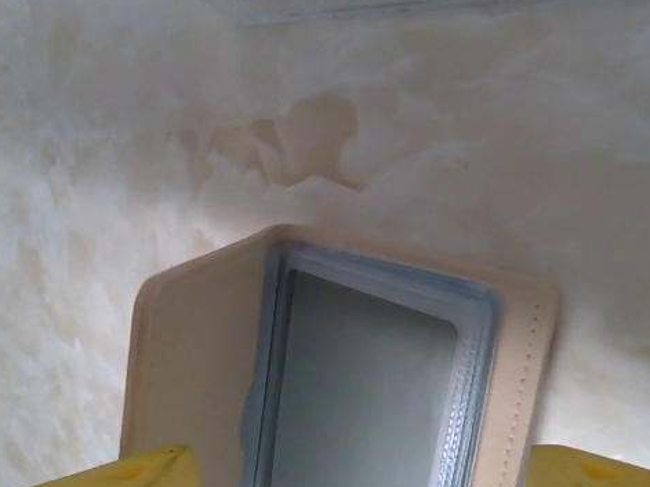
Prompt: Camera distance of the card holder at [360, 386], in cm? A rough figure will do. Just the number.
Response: 15

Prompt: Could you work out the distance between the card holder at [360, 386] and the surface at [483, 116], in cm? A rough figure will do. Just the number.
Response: 8

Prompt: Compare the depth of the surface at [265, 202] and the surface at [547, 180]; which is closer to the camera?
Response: surface at [547, 180]

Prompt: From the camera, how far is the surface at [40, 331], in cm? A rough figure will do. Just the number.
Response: 27

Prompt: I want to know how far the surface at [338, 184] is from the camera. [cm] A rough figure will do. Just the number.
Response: 16

